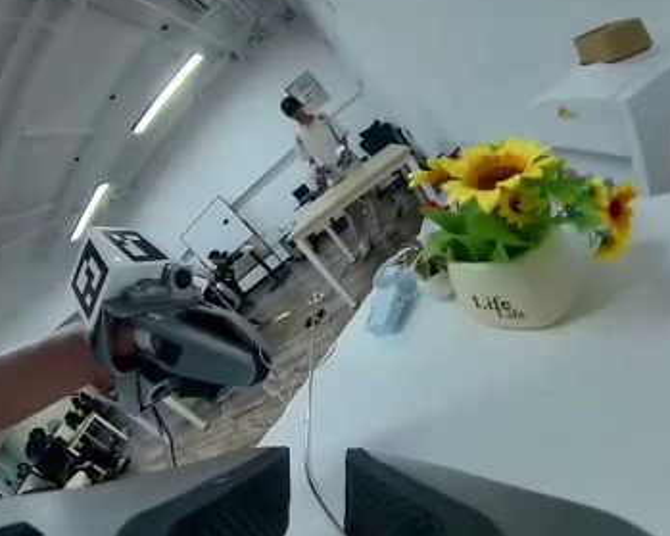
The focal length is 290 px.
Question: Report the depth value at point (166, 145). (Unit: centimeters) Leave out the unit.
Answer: 465.3

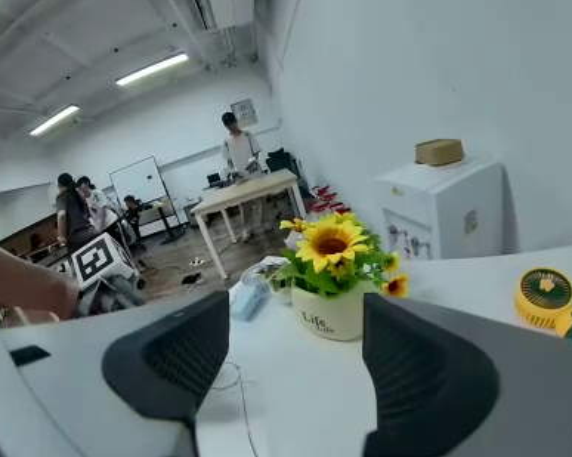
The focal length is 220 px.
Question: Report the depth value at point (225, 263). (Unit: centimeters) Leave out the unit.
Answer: 266.5

